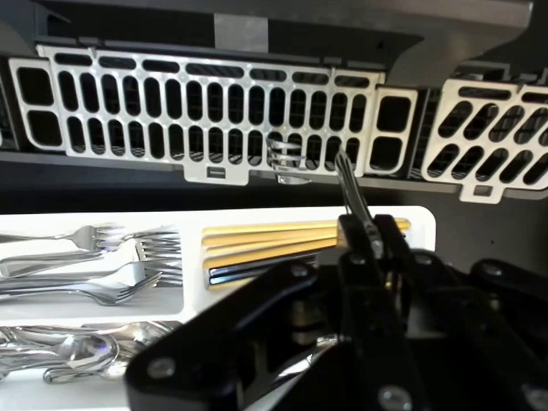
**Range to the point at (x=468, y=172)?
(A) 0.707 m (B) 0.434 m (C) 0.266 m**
(C) 0.266 m

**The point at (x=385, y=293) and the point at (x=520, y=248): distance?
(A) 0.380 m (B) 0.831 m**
(A) 0.380 m

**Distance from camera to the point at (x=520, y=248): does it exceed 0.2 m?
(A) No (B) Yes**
(B) Yes

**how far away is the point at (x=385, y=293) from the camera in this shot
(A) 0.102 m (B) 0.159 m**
(A) 0.102 m

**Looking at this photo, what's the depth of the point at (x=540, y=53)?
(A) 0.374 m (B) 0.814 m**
(A) 0.374 m

